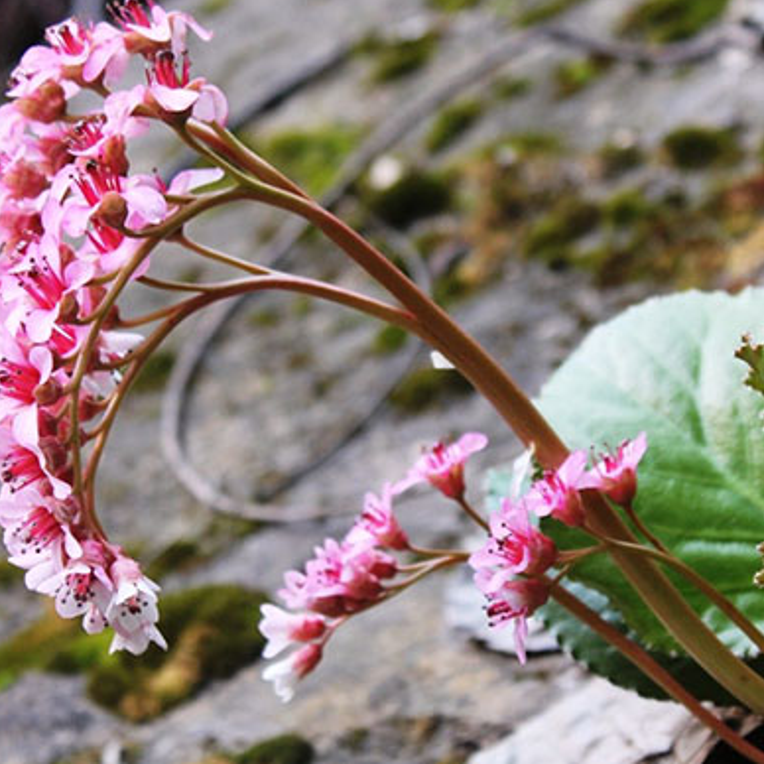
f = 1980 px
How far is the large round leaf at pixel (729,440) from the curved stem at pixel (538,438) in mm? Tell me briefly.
Roughly 79 mm.

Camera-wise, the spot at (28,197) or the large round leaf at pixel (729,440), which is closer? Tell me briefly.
The spot at (28,197) is closer.

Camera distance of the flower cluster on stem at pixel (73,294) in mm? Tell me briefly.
It's roughly 437 mm from the lens.

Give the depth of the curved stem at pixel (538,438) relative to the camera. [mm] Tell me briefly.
Depth: 472 mm.

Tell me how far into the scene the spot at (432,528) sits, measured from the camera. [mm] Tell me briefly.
Close to 767 mm.

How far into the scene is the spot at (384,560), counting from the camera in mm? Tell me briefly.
Depth: 485 mm.

